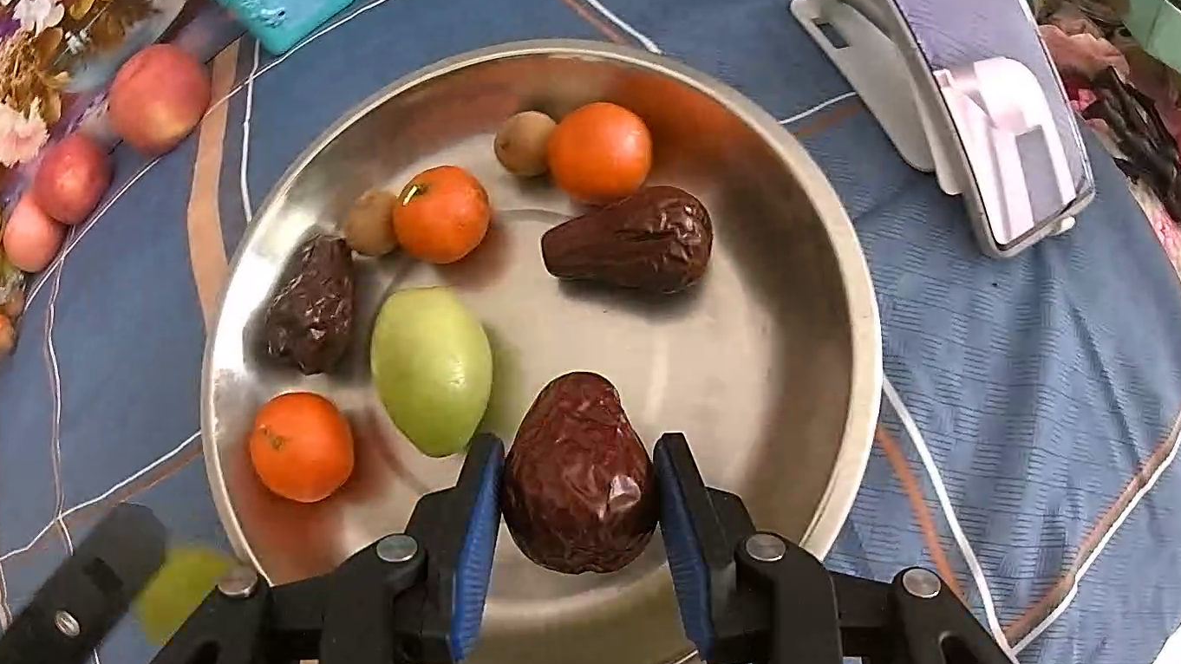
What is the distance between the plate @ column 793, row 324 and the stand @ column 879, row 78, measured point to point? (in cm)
12.5

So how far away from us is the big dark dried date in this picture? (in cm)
10.1

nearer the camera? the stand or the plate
plate

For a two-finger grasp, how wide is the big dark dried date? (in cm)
3.1

